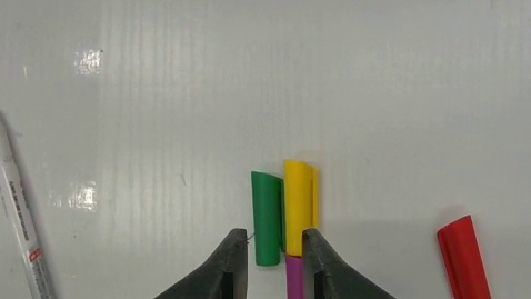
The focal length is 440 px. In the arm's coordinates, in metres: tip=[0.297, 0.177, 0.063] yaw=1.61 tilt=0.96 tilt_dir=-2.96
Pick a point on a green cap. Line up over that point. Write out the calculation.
Green cap: pixel (268, 210)
Spot straight below the gripper: (294, 233)
Offset right in the picture ≈ -0.011 m
Offset up in the picture ≈ 0.009 m
Picture right, in the arm's axes = (cos(yaw), sin(yaw)) = (cos(1.61), sin(1.61)) = (-0.039, 0.999)
Picture up, in the arm's axes = (-sin(yaw), cos(yaw)) = (-0.999, -0.039)
Move = offset right * picture right + offset up * picture up = -0.011 * (-0.039, 0.999) + 0.009 * (-0.999, -0.039) = (-0.009, -0.011) m
Target = tip + move = (0.297, 0.177) + (-0.009, -0.011) = (0.288, 0.166) m
Distance to move = sqrt((-0.009)^2 + (-0.011)^2) = 0.014 m
Already lined up (within 0.02 m)? 0.014 < 0.02, so yes
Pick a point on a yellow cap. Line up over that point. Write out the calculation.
Yellow cap: pixel (300, 175)
Spot straight below the gripper: (294, 233)
Offset right in the picture ≈ 0.003 m
Offset up in the picture ≈ 0.025 m
Picture right, in the arm's axes = (cos(yaw), sin(yaw)) = (cos(1.61), sin(1.61)) = (-0.039, 0.999)
Picture up, in the arm's axes = (-sin(yaw), cos(yaw)) = (-0.999, -0.039)
Move = offset right * picture right + offset up * picture up = 0.003 * (-0.039, 0.999) + 0.025 * (-0.999, -0.039) = (-0.025, 0.002) m
Target = tip + move = (0.297, 0.177) + (-0.025, 0.002) = (0.272, 0.179) m
Distance to move = sqrt((-0.025)^2 + 0.002^2) = 0.025 m
Already lined up (within 0.02 m)? 0.025 >= 0.02, so no
